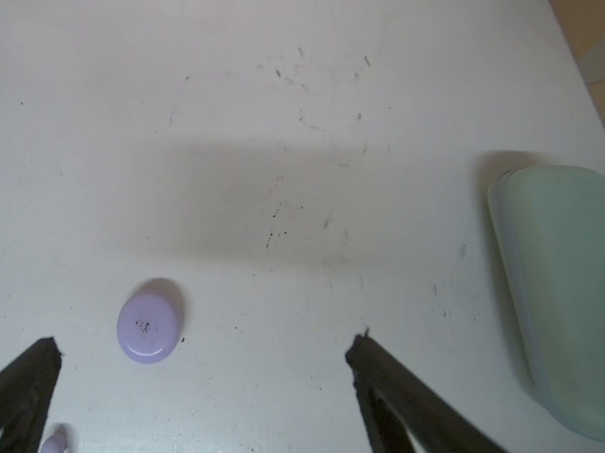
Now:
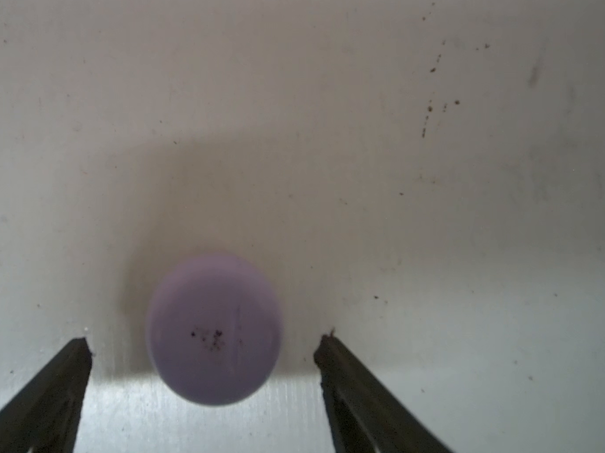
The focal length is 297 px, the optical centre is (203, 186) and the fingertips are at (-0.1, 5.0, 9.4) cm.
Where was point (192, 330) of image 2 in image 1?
[136, 321]
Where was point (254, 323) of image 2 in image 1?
[164, 321]
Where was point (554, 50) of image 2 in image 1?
[338, 211]
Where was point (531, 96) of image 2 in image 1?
[324, 233]
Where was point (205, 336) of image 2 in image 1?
[141, 324]
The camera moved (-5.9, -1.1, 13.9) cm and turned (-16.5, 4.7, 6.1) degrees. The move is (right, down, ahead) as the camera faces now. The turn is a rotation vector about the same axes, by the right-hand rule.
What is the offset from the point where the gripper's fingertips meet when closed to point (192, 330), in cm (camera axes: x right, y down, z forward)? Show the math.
Same point in image 1: (136, 321)
Lens distortion: small, but non-square pixels can throw off triangulation
Estimated depth ≈ 10.1 cm
Right of the camera ≈ -0.4 cm
Down from the camera ≈ 4.6 cm
From the fingertips = (right, down, depth) − fingertips = (-0.4, 4.6, 10.1) − (-0.1, 5.0, 9.4) = (-0.3, -0.4, 0.7) cm
If I closed now, would that point be between the fingertips? maybe
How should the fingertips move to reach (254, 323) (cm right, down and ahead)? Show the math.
Same point in image 1: (164, 321)
Lens distortion: small
With the camera's turn undone = (164, 321) rotated by (16.5, -4.7, -6.1) degrees = (152, 233)
Shift in x = 152 − 254 = -102 px
Pixels from centre = 152 − 203 = -51 px
Depth = (focal length × move right − pixels from centre × move ahead) / shift = (297 × (-5.9) − (-51) × 13.9) / (-102) = (-1752.3 − (-708.9)) / (-102) = -1043.4 / (-102) = 10.2 cm
Right of the camera ≈ 1.7 cm
Down from the camera ≈ 4.4 cm
From the fingertips = (right, down, depth) − fingertips = (1.7, 4.4, 10.2) − (-0.1, 5.0, 9.4) = (1.8, -0.6, 0.8) cm
If I closed now, would that point be between the fingertips? maybe
